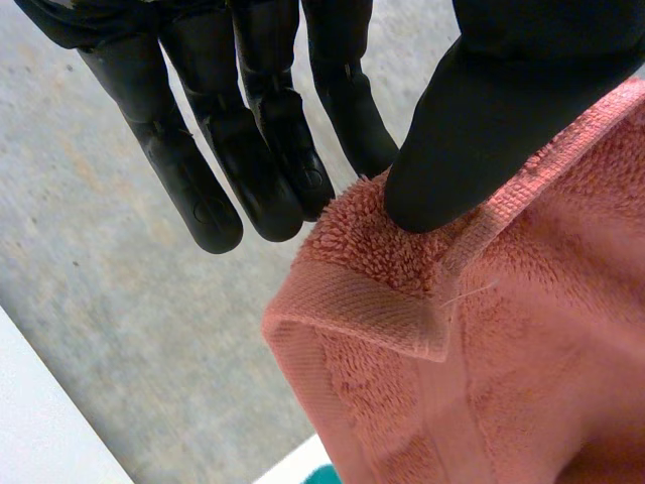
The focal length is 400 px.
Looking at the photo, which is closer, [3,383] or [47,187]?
[3,383]

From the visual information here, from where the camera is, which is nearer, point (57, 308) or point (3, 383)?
point (3, 383)

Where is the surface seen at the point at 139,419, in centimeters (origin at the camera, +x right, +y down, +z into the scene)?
(-30.1, 28.6, 64.2)

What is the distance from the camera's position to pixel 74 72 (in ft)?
2.124

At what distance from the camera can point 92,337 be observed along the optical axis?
63.5cm

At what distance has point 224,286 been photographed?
67.2 centimetres

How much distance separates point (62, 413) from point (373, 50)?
2.597 ft

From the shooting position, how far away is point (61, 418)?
572 mm

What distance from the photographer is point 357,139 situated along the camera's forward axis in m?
0.145

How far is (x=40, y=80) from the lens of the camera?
2.096 feet

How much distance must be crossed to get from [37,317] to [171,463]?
12.61 inches

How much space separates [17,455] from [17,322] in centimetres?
23.0

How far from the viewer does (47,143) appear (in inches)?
25.05

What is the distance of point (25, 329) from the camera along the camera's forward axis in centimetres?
62.0

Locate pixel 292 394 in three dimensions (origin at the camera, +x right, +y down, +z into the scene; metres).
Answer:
(-0.053, 0.259, 0.684)

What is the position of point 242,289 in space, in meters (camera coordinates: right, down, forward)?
(-0.139, 0.076, 0.677)

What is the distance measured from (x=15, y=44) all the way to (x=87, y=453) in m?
0.649

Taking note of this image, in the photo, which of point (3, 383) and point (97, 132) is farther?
point (97, 132)

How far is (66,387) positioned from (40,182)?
13.09 inches

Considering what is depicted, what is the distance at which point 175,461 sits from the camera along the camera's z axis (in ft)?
2.127

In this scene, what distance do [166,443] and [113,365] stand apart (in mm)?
155
